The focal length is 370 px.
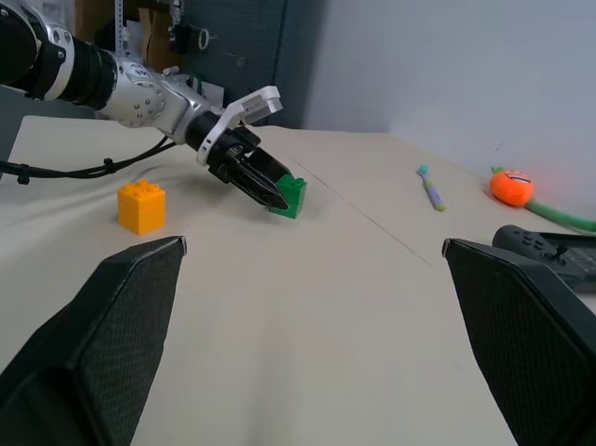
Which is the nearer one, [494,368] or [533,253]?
[494,368]

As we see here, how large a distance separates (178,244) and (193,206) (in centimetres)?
32.1

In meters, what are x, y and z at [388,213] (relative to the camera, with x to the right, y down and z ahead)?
(0.120, -0.013, 0.499)

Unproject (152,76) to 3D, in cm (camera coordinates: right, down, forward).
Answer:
(-14.4, -14.5, 36.6)

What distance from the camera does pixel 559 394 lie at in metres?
0.060

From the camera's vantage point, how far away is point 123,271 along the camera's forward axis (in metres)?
0.069

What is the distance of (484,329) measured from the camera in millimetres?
81

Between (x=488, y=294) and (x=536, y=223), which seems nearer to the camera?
(x=488, y=294)

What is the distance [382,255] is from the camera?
1.297 ft

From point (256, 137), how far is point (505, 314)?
1.238ft

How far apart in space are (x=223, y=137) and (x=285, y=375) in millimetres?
252

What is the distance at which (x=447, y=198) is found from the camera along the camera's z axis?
599 millimetres

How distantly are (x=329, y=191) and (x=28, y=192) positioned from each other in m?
0.352

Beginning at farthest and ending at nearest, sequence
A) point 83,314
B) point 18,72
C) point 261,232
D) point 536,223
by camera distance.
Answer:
point 536,223 → point 261,232 → point 18,72 → point 83,314

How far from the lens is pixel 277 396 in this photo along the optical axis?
217mm

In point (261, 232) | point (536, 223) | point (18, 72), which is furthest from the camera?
point (536, 223)

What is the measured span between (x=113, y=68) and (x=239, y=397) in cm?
29.8

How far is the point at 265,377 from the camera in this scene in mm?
227

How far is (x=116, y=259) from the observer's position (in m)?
0.073

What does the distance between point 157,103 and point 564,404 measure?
1.286 ft

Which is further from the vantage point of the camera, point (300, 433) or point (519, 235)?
point (519, 235)

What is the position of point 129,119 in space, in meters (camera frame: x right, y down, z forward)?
(-0.165, -0.102, 0.364)

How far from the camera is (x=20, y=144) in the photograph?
1.515 feet
